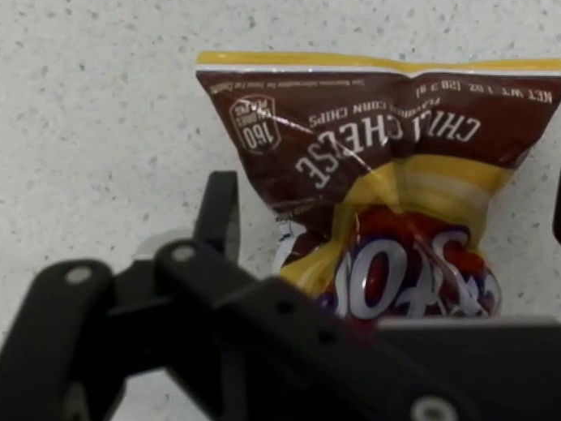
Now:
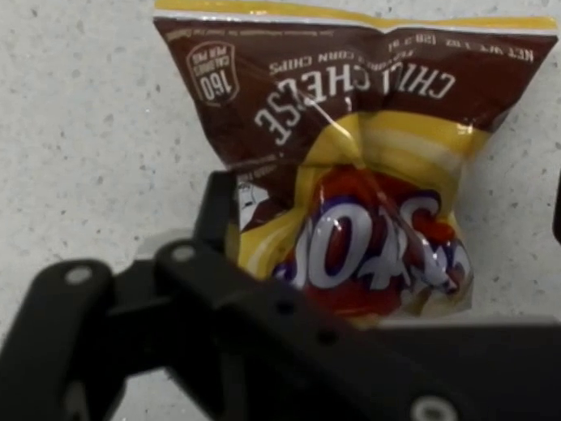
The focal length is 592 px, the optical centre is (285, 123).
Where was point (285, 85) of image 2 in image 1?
[325, 137]
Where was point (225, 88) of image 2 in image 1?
[267, 138]
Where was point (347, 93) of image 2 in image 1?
[382, 143]
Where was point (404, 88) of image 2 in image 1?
[433, 133]
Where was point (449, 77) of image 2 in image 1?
[474, 121]
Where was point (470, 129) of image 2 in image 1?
[495, 167]
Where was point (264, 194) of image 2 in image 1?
[302, 228]
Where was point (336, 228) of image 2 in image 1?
[373, 263]
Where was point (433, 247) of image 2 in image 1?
[464, 278]
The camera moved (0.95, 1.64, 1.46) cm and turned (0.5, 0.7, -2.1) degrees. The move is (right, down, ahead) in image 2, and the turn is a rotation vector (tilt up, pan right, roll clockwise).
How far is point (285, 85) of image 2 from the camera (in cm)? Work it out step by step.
Same point in image 1: (325, 137)
Lens distortion: small
Without the rotation = (325, 137) rotated by (-0.5, -0.7, 2.1) degrees = (317, 143)
Parallax in y = 143 - 85 = 58 px
Pixels from centre = 143 - 123 = 20 px
Depth = (focal length * move down - pixels from centre * move ahead) / parallax = (592 * 1.64 - 20 * 1.46) / 58 = (970.88 - 29.2) / 58 = 941.68 / 58 = 16.2 cm
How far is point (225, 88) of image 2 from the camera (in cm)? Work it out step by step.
Same point in image 1: (267, 138)
Lens distortion: small
Without the rotation = (267, 138) rotated by (-0.5, -0.7, 2.1) degrees = (259, 142)
Parallax in y = 142 - 88 = 54 px
Pixels from centre = 142 - 123 = 19 px
Depth = (focal length * move down - pixels from centre * move ahead) / parallax = (592 * 1.64 - 19 * 1.46) / 54 = (970.88 - 27.74) / 54 = 943.14 / 54 = 17.5 cm
